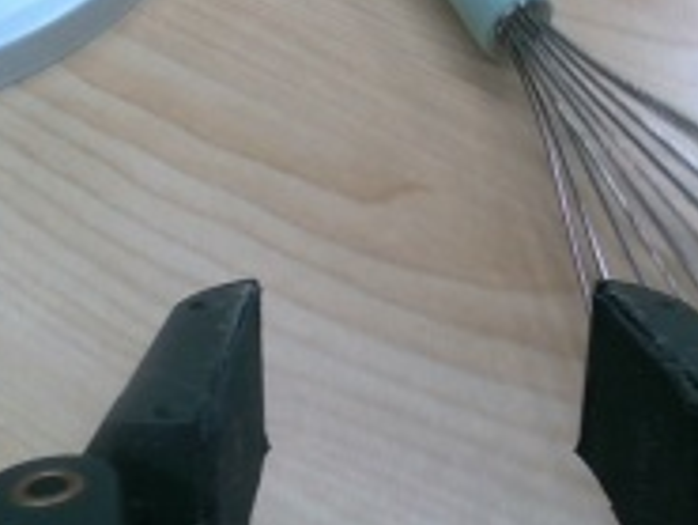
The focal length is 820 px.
[request] Which has more distance from the camera: point (677, 270) or point (315, 432)?
[reply] point (677, 270)
[request] From the camera's point of view, which is nearer: point (537, 455) or point (522, 232)?
[reply] point (537, 455)
[request] Can you measure point (537, 455) to point (564, 247)?
[reply] 0.057 m
[request] How far off is point (564, 247) from whoever took this picture?
[reply] 0.207 m
[request] Work out how far point (152, 273) is from point (299, 270).
[reply] 0.035 m
